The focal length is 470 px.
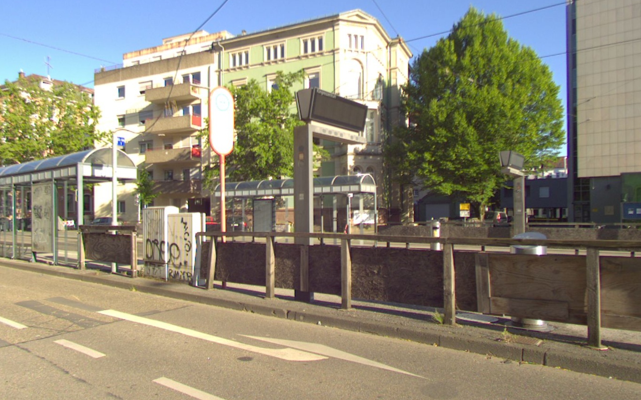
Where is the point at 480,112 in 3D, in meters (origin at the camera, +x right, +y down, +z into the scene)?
(9.41, -5.10, 29.28)

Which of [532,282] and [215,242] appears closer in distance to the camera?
[532,282]

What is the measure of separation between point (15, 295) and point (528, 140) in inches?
1231

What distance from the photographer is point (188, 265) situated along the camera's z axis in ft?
27.9

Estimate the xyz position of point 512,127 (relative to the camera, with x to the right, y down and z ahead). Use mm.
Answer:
(11889, -4376, 30843)

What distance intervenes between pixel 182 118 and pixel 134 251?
107 ft

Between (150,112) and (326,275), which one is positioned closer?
(326,275)

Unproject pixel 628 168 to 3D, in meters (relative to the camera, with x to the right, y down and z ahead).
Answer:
(20.74, -2.04, 34.26)

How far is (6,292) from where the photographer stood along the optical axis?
8.54 metres

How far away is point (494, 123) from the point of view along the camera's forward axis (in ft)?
96.1

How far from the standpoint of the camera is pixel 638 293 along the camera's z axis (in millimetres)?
4701

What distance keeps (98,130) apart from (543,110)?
39.1 metres

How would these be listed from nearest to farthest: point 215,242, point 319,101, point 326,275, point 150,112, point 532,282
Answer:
1. point 532,282
2. point 326,275
3. point 319,101
4. point 215,242
5. point 150,112

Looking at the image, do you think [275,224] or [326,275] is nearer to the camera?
[326,275]

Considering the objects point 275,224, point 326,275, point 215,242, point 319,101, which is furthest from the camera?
point 275,224

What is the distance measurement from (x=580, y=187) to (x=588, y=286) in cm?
4878

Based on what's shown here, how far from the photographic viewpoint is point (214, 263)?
8122 mm

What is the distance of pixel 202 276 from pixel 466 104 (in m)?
25.4

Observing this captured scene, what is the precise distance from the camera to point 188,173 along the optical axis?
1625 inches

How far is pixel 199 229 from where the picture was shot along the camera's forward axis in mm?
8598

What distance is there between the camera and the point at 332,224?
3595 cm

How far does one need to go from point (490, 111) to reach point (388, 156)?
23.3ft

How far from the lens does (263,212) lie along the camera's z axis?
904 inches
